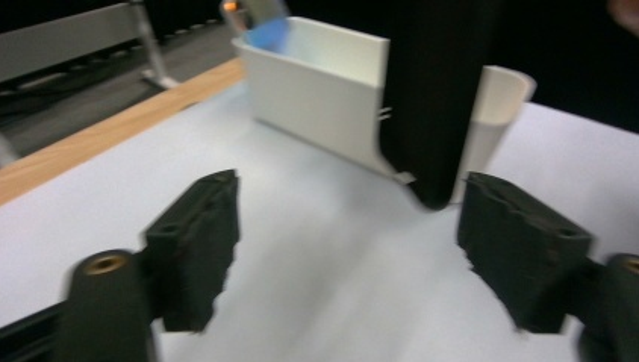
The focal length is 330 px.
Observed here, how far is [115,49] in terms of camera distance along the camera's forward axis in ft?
6.206

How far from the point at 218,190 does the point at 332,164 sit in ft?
0.837

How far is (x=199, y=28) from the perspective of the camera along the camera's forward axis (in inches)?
88.48

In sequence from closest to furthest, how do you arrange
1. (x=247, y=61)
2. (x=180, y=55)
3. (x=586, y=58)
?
(x=247, y=61)
(x=586, y=58)
(x=180, y=55)

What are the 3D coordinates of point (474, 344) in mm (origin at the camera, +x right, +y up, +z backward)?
(102, -108, -215)

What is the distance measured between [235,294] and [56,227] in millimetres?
178

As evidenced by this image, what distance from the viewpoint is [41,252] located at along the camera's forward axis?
265mm

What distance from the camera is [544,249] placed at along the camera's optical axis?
0.225 ft

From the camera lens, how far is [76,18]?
1343 millimetres

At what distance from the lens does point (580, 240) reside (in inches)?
2.55

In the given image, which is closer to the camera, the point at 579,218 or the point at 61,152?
the point at 579,218

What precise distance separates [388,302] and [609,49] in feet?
2.001

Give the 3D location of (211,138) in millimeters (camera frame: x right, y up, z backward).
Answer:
(-122, 48, -371)

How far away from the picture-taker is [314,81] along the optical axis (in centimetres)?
32.2

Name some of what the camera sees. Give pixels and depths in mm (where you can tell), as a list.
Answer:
- phone case (438, 97)
- white bin (324, 97): 325 mm

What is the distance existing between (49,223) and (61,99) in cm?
175.8

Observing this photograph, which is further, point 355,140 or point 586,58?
point 586,58

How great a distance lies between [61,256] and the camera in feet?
0.861
